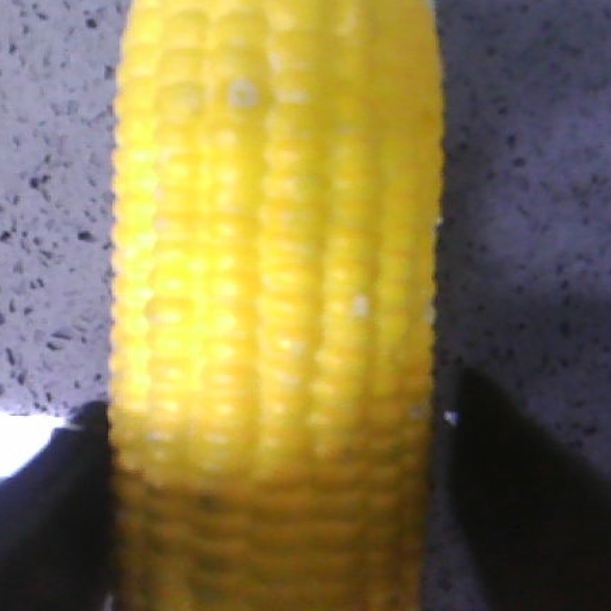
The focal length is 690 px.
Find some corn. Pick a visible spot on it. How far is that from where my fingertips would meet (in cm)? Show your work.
Where the fingertips would meet: pixel (297, 447), depth ≈ 11.7 cm
Corn: pixel (278, 160), depth ≈ 8.8 cm
Ahead = object depth - fingertip depth = 8.8 - 11.7 = -2.9 cm
Right of the fingertips ≈ -0.3 cm
Down from the fingertips ≈ -4.4 cm
Distance = √(ahead² + right² + down²) = √((-2.9)² + (-0.3)² + (-4.4)²) = 5.3 cm
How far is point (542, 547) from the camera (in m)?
0.08
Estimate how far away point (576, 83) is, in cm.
13.6
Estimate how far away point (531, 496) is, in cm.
8.6
